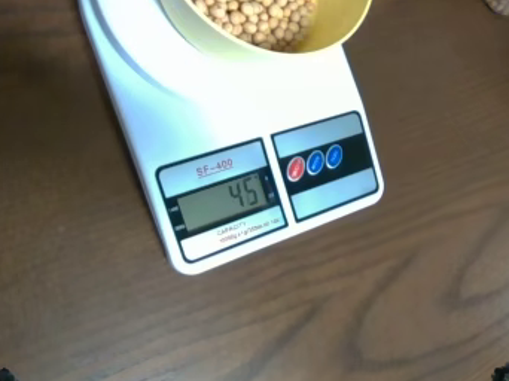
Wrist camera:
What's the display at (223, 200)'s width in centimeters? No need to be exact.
2 cm
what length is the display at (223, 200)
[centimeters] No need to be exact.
5 cm
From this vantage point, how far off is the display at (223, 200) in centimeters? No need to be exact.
28 cm
